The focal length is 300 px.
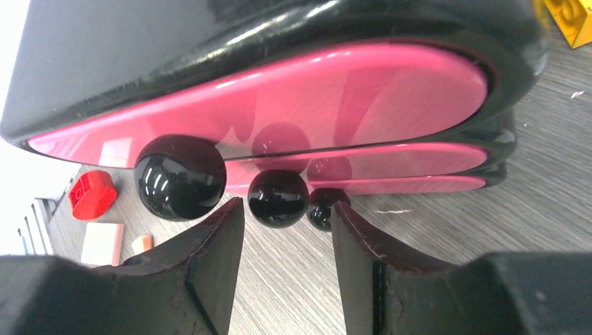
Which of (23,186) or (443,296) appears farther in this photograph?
(23,186)

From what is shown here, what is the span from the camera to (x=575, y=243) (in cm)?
15.8

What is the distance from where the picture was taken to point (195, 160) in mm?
90

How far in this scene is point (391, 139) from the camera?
92 mm

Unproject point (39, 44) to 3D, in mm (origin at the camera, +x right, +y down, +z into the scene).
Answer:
(-86, -43, 101)

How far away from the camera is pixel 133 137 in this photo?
9.6cm

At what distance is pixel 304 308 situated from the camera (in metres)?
0.231

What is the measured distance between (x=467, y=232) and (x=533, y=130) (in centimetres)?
7.2

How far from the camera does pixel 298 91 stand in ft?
0.210

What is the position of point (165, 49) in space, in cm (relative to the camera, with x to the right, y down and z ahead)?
(-2.7, -2.6, 6.4)

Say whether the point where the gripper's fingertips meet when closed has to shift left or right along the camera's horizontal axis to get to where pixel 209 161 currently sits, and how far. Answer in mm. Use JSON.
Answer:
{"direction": "left", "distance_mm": 22}

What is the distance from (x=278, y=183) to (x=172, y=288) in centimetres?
7.9

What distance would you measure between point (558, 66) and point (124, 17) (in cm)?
22.6

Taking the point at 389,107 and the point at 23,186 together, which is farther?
the point at 23,186

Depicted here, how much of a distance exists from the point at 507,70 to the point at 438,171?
0.077 metres

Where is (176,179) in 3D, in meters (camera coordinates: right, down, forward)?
(-0.034, 0.002, 0.088)

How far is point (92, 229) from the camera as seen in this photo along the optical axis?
0.401 m

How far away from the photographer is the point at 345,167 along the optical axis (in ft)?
0.426

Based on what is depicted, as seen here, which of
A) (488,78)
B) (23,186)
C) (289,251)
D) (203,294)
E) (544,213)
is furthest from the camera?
(23,186)

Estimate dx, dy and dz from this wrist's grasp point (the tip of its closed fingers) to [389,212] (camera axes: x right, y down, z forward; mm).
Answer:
(72, 11, 63)

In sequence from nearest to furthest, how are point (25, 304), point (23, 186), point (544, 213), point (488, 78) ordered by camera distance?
point (25, 304), point (488, 78), point (544, 213), point (23, 186)

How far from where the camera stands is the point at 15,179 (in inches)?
19.86

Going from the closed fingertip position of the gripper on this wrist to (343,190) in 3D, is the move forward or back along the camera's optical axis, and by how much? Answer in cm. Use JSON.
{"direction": "forward", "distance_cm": 3.5}

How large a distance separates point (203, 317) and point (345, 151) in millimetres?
68

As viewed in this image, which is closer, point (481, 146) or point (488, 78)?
point (488, 78)

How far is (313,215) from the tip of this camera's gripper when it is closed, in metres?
0.038

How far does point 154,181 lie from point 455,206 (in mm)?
178
